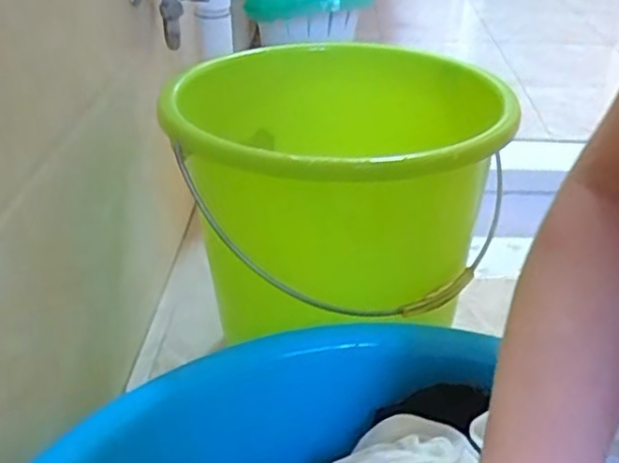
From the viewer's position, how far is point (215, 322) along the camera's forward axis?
0.819 metres

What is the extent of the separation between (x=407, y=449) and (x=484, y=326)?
40.0cm

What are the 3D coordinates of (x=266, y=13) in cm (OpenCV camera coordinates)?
(-8.1, -40.8, 122.9)

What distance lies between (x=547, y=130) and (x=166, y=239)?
782 mm

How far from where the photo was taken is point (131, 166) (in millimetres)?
705

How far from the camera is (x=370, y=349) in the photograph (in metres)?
0.520

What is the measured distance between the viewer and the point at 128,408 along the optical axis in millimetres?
458

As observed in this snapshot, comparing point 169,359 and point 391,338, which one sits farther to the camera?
point 169,359

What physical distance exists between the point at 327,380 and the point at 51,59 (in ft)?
1.070

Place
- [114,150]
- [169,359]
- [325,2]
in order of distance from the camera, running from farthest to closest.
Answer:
[325,2], [169,359], [114,150]

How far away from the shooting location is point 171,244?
0.844m

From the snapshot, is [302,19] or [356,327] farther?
[302,19]

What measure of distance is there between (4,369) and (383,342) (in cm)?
26.8

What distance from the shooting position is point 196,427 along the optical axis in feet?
1.590

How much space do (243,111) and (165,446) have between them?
37.1cm

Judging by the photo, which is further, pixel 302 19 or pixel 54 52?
pixel 302 19

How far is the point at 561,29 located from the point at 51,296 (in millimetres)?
1621

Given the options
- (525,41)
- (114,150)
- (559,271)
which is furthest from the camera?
(525,41)

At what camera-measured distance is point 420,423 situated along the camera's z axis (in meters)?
0.465

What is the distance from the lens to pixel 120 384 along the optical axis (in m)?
0.713

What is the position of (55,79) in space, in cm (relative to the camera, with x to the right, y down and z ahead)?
(-19.9, -12.0, 52.9)

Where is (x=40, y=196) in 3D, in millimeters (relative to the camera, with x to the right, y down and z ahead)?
(-202, -27, 513)

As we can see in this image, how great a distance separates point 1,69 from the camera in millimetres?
441
